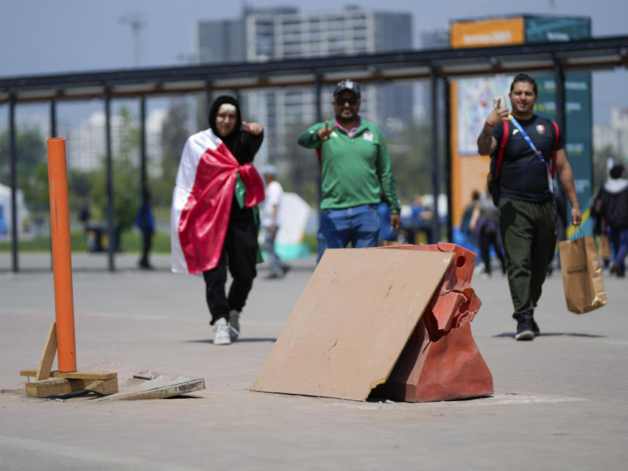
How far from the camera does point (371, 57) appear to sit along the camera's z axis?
20.3 meters

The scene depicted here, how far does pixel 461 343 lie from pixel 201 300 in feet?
29.6

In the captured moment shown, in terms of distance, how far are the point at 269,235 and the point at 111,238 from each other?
505 centimetres

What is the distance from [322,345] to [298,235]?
17.3 m

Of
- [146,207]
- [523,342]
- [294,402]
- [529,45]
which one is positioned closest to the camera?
[294,402]

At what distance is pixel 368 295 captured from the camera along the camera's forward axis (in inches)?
252

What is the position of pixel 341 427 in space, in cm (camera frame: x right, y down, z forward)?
(12, 86, 526)

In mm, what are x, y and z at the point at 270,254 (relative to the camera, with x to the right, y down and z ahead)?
(-735, 318, 19858)

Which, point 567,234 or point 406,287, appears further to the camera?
point 567,234

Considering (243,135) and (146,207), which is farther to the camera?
(146,207)

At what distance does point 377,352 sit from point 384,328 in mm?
148

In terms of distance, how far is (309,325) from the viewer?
6492 mm

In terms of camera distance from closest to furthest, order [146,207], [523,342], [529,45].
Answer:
[523,342], [529,45], [146,207]

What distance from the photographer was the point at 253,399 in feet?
20.2

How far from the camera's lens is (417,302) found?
6.05 meters

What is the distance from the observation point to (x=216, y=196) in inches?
371

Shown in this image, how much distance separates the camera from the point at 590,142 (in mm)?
22559

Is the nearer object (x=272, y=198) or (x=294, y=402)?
(x=294, y=402)

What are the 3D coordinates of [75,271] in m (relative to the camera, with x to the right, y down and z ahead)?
(-4.95, 0.76, 24.36)

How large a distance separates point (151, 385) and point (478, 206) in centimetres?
1388

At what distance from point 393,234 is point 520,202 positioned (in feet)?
4.65

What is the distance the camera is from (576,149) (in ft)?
73.8

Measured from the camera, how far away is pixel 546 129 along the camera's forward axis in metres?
9.33
